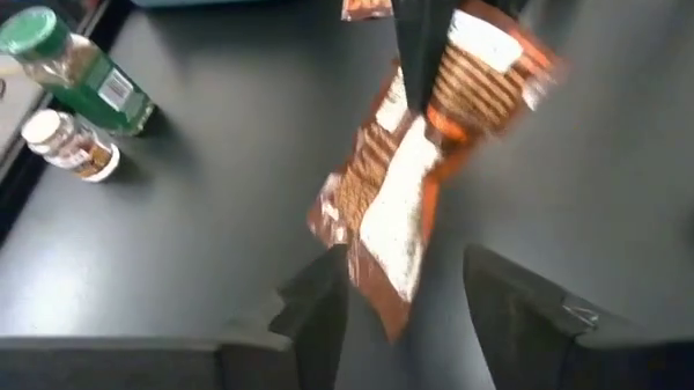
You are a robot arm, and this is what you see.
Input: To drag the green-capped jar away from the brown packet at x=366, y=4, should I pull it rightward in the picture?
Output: no
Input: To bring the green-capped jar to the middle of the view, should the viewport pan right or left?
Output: left
